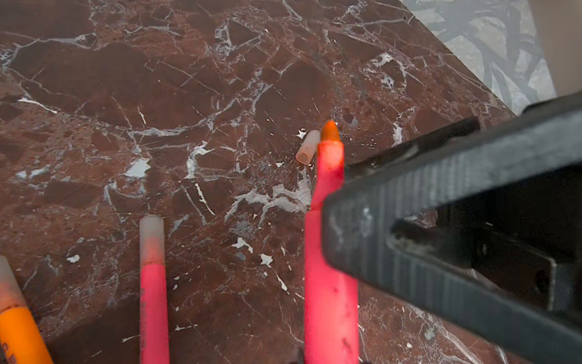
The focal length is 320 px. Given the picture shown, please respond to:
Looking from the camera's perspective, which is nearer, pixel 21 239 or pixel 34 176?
pixel 21 239

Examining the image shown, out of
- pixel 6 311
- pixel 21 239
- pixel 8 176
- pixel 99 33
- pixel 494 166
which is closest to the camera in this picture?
pixel 494 166

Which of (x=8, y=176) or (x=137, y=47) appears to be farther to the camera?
(x=137, y=47)

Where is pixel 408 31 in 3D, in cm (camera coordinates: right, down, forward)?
(21.4, -25.2, 57.0)

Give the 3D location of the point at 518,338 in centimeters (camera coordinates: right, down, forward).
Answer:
(4.7, 3.0, 6.0)

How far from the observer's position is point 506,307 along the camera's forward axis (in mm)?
61

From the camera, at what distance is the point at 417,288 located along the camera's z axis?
66 mm

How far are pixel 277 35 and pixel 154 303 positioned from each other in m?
0.345

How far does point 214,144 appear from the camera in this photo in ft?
1.038

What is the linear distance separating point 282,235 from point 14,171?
0.194 metres

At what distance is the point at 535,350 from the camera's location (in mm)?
59

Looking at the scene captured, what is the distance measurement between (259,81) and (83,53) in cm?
16.3

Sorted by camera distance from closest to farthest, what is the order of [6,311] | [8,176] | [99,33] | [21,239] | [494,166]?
[494,166]
[6,311]
[21,239]
[8,176]
[99,33]

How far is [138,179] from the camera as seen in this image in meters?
0.277

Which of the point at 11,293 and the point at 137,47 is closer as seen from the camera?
the point at 11,293

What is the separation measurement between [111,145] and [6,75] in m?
0.098

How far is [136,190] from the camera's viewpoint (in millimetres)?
272

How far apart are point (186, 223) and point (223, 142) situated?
87mm

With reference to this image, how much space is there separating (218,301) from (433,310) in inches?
7.89

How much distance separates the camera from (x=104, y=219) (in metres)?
0.254

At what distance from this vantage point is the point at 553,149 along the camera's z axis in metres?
0.056

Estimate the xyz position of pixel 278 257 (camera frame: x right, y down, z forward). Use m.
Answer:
(-0.009, 0.059, 0.269)

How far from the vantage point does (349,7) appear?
1.799ft
